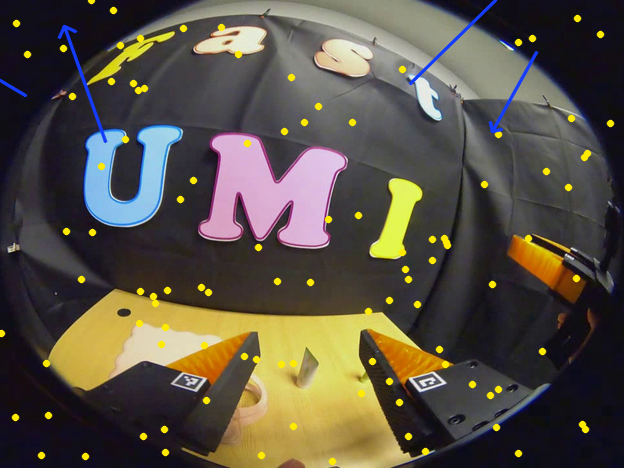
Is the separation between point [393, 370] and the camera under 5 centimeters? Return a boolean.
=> False
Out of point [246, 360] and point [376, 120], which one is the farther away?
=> point [376, 120]
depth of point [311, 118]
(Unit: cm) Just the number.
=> 38.2
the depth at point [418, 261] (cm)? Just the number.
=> 59.1
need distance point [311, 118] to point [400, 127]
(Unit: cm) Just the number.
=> 25.6
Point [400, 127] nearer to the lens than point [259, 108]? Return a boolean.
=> False
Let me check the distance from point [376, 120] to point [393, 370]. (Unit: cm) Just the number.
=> 54.7
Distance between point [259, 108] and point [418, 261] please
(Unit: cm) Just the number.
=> 64.1
